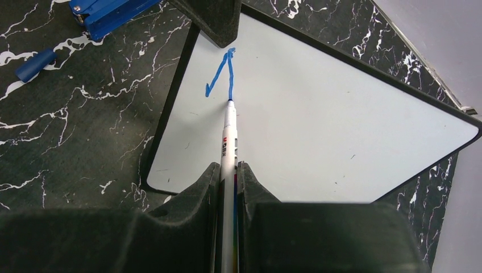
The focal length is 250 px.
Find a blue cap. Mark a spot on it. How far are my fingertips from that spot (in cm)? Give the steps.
Where the fingertips would meet: pixel (228, 168), depth ≈ 14.9 cm
Blue cap: pixel (34, 63), depth ≈ 24.6 cm
Forward = object depth - fingertip depth = 24.6 - 14.9 = 9.7 cm
Right of the fingertips ≈ -20.1 cm
Down from the fingertips ≈ -9.3 cm
Distance = √(forward² + right² + down²) = √(9.7² + (-20.1)² + (-9.3)²) = 24.2 cm
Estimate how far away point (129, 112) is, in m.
0.29
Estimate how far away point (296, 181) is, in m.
0.28
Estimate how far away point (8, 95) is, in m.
0.24
